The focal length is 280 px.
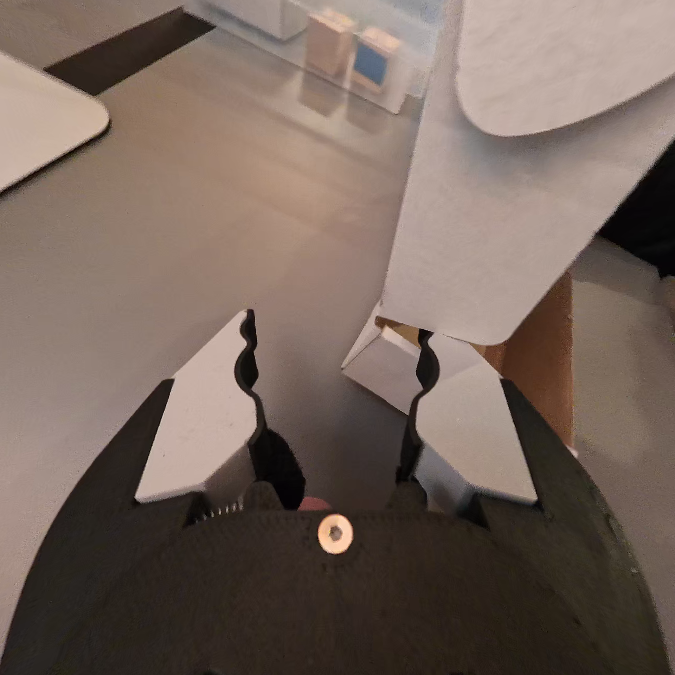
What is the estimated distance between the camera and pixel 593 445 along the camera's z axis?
0.676 ft

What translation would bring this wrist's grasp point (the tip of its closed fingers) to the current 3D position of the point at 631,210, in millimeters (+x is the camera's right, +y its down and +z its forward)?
(320, -123, 156)

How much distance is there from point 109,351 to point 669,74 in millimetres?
217

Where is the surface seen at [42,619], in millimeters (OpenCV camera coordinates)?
(-45, 43, 43)

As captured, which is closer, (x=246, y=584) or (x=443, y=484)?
(x=246, y=584)

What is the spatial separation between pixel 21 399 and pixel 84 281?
7.1cm

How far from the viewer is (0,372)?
0.142m

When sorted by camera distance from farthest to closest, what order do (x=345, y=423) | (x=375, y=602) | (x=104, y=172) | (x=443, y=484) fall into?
(x=104, y=172), (x=345, y=423), (x=443, y=484), (x=375, y=602)

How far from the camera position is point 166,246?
0.633 ft

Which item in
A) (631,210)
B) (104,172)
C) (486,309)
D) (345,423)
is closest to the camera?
(486,309)

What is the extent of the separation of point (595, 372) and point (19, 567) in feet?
1.220

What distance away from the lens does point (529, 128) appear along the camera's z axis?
0.054m

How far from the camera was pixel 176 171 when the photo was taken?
0.222 metres

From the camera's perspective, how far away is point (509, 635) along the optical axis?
0.039 meters

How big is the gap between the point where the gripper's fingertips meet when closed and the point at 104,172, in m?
0.207

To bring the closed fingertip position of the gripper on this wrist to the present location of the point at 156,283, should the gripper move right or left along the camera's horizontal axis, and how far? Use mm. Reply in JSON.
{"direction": "left", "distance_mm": 115}

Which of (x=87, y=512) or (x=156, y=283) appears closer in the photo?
(x=87, y=512)

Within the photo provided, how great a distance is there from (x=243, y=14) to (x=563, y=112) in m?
0.419

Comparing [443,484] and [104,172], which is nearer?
[443,484]

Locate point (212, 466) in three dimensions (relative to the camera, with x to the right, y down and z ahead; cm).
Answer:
(-2.8, 2.9, 6.4)

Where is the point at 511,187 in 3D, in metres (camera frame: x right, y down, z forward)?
(0.041, -0.036, 0.067)

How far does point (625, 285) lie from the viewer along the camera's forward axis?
0.296m

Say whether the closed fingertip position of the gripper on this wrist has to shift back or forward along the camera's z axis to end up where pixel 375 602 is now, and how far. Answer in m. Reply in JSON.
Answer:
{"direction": "back", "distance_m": 0.110}

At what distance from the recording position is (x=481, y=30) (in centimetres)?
4.9

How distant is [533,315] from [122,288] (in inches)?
10.79

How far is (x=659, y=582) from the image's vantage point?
0.176 metres

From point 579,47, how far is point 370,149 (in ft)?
0.935
